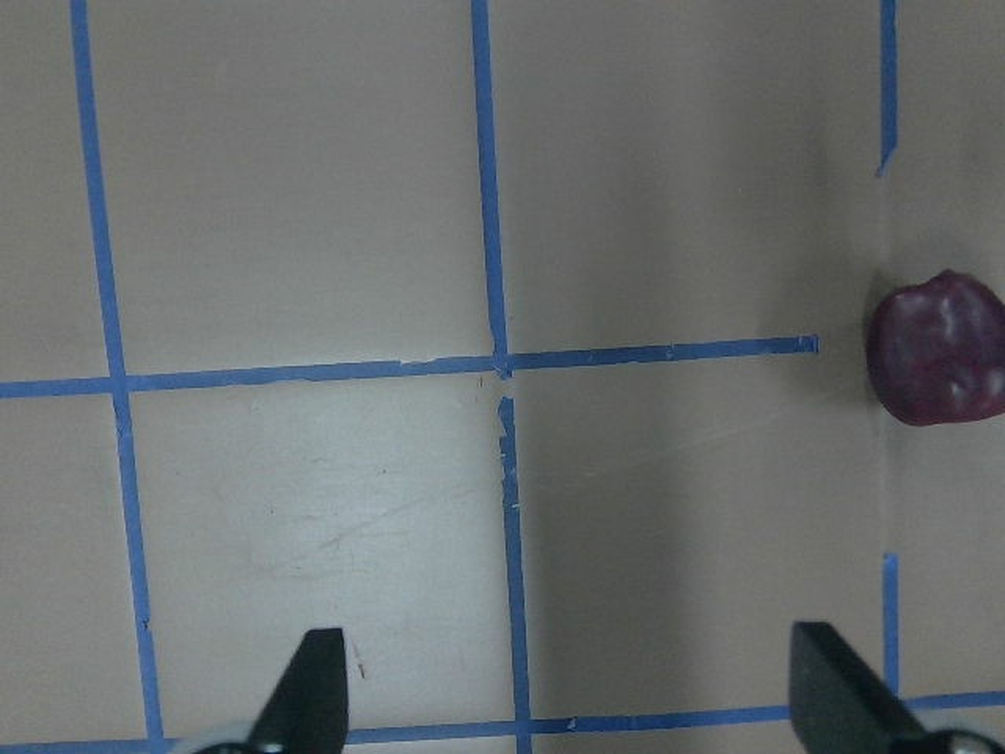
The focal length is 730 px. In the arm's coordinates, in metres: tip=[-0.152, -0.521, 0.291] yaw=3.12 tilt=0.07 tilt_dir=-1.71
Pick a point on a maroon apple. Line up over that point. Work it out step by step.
Maroon apple: pixel (936, 330)
Going straight down, the gripper lands at: (527, 449)
Offset right in the picture ≈ 0.226 m
Offset up in the picture ≈ 0.068 m
Picture right, in the arm's axes = (cos(yaw), sin(yaw)) = (cos(3.12), sin(3.12)) = (-1.000, 0.022)
Picture up, in the arm's axes = (-sin(yaw), cos(yaw)) = (-0.022, -1.000)
Move = offset right × picture right + offset up × picture up = 0.226 × (-1.000, 0.022) + 0.068 × (-0.022, -1.000) = (-0.227, -0.063) m
Target = tip + move = (-0.152, -0.521) + (-0.227, -0.063) = (-0.379, -0.584) m
Length of the move = √((-0.227)² + (-0.063)²) = 0.236 m
Already lined up (within 0.02 m)? 0.236 ≥ 0.02, so no
